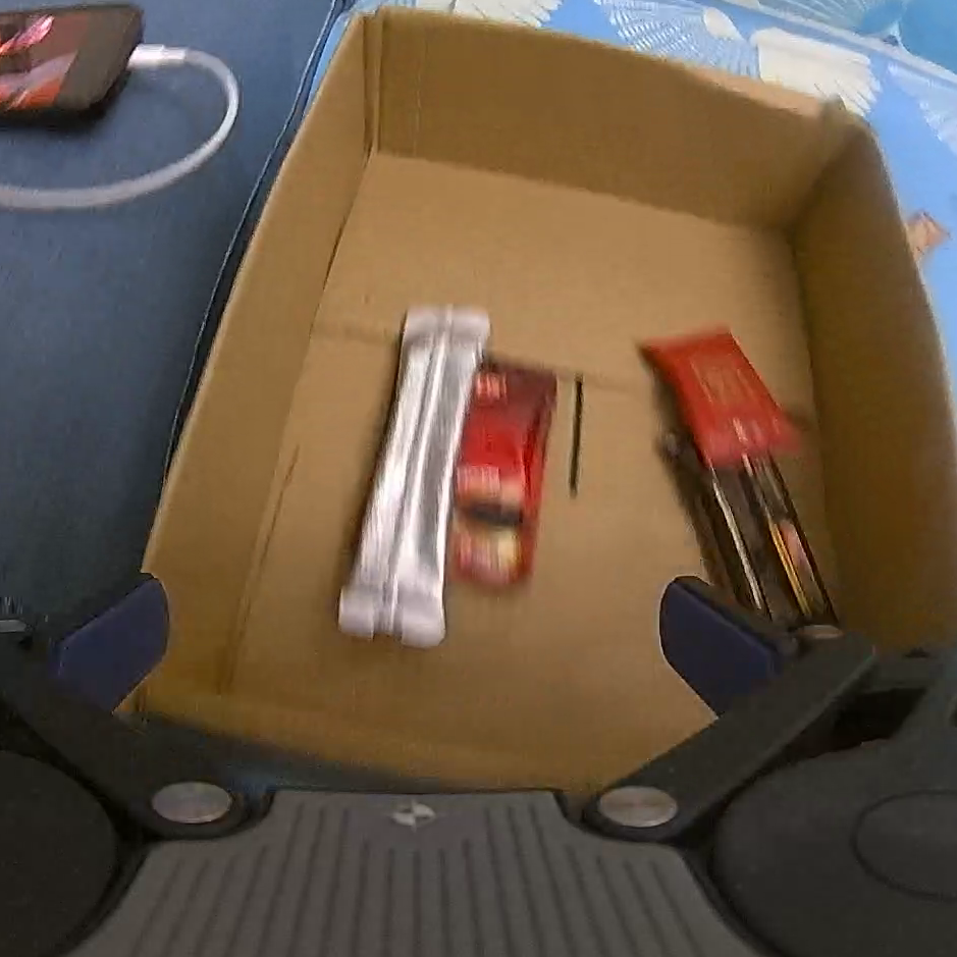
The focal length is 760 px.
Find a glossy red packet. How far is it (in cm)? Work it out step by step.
Position in the image: (507, 472)
Opposite edges: (456, 468), (543, 481)
Span in pixels = sqrt((543 - 456)^2 + (481 - 468)^2) = 88 px
Real span ≈ 4.0 cm
Depth = focal length * real span / span in pixels = 760 * 4.0 / 88 = 34.5 cm
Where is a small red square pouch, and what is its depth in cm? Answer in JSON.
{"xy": [721, 395], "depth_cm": 34.7}
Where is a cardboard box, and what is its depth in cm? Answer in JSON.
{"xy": [879, 370], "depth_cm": 31.0}
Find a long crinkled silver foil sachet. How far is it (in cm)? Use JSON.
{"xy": [415, 472], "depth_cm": 31.2}
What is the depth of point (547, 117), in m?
0.395
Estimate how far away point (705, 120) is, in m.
0.371
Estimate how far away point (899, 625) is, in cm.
25.2
